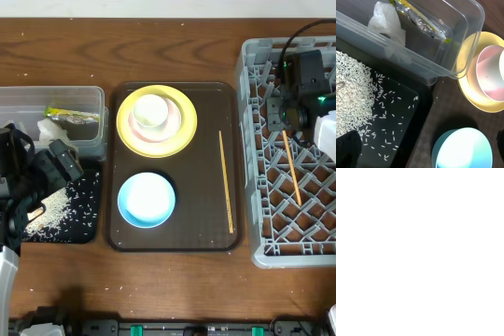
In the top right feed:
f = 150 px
How far should you strafe to line up with the pink bowl at pixel column 500, row 95? (Unit: cm) Tell me briefly.
Answer: Estimate: 15.0 cm right.
Distance of the pink bowl at pixel column 500, row 95 from the lens? (Unit: cm) Answer in a sentence.
Answer: The camera is 31.1 cm from the pink bowl at pixel column 500, row 95.
